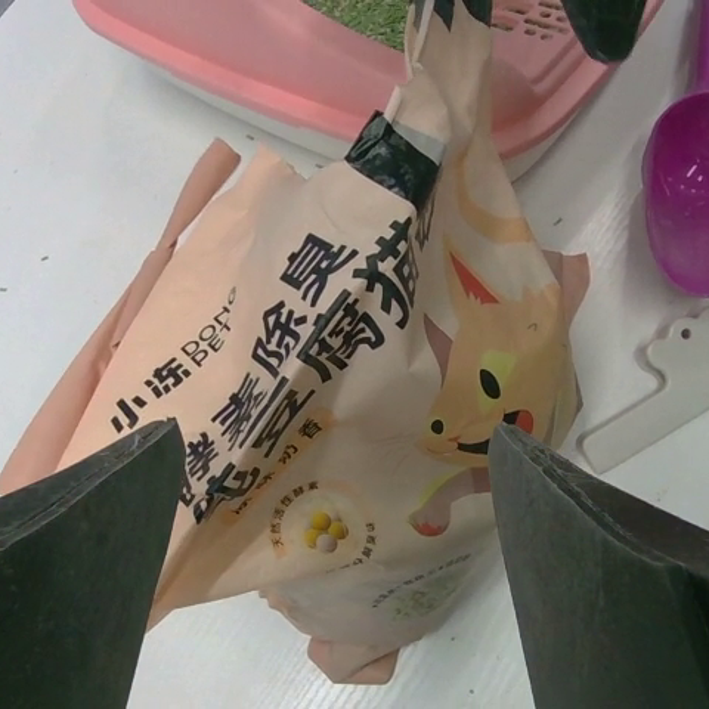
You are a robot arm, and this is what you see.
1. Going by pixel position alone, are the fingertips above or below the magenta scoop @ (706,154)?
below
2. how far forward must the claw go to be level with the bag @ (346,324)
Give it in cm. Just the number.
5.2
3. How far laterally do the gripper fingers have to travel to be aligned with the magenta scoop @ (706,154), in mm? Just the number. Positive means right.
195
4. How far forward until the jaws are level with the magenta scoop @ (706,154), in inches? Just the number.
9.1
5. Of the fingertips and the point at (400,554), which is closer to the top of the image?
the fingertips
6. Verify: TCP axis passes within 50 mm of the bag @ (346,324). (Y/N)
Y
